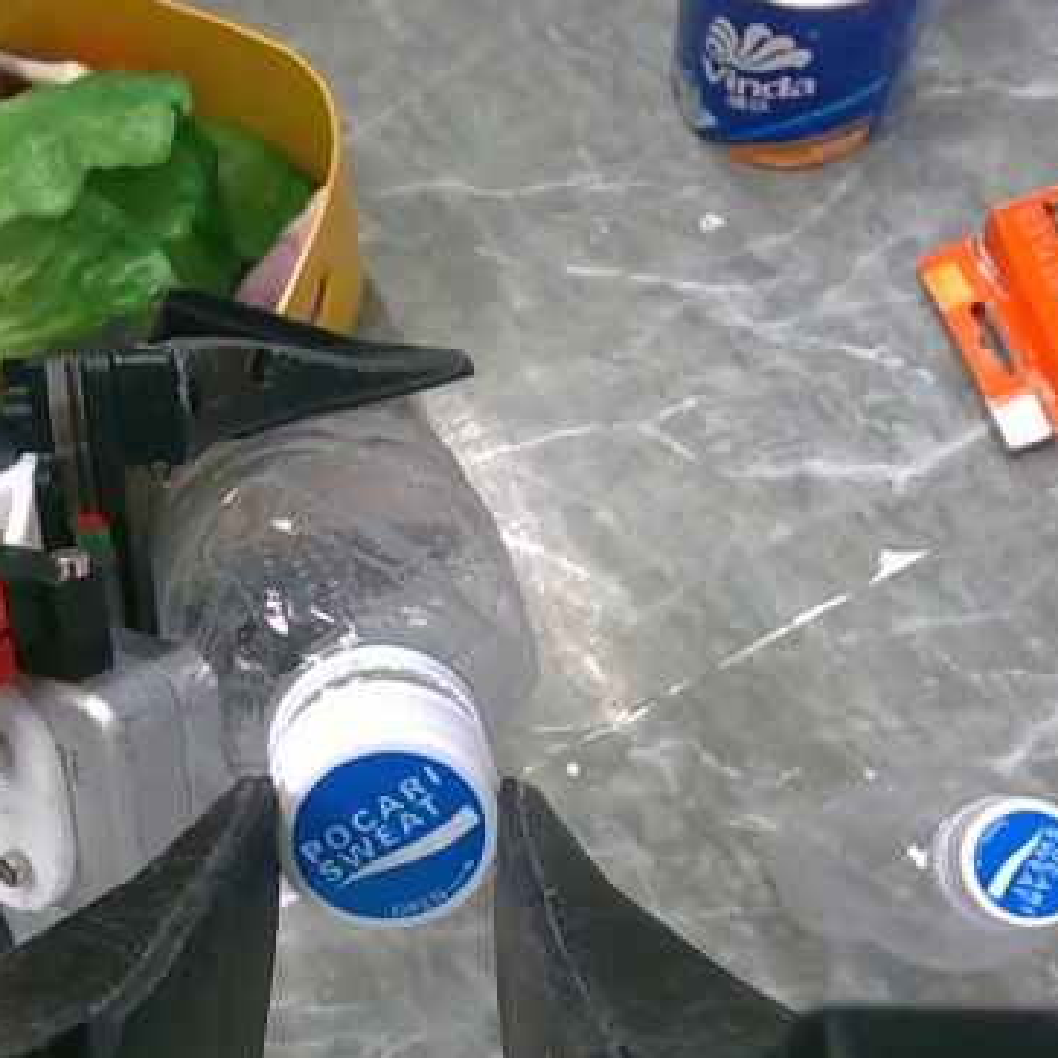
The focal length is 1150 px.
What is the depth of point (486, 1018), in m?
0.473
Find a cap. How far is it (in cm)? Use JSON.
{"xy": [382, 762], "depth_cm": 13.7}
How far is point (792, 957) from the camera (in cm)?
46.0
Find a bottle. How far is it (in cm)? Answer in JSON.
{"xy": [937, 864], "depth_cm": 27.9}
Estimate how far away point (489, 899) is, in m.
0.482
